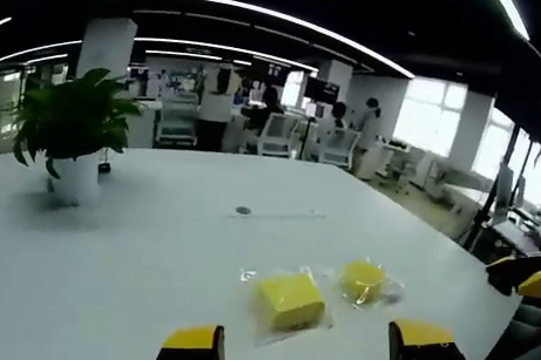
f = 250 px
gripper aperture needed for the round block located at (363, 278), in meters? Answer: approx. 0.081 m
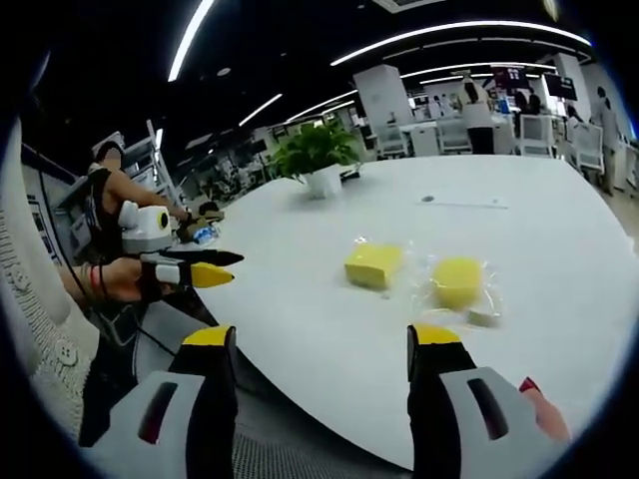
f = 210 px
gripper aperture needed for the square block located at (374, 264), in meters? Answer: approx. 0.097 m
